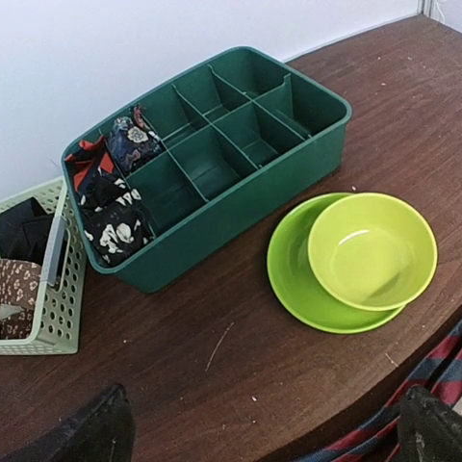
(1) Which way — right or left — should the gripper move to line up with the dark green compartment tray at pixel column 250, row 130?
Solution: left
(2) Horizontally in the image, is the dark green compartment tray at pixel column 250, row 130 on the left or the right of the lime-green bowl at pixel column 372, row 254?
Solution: left
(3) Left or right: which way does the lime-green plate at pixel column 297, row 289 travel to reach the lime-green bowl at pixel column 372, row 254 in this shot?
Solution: right
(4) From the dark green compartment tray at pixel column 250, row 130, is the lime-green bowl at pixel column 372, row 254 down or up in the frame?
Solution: down
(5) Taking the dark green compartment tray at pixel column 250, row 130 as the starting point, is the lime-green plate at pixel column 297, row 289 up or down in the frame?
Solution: down
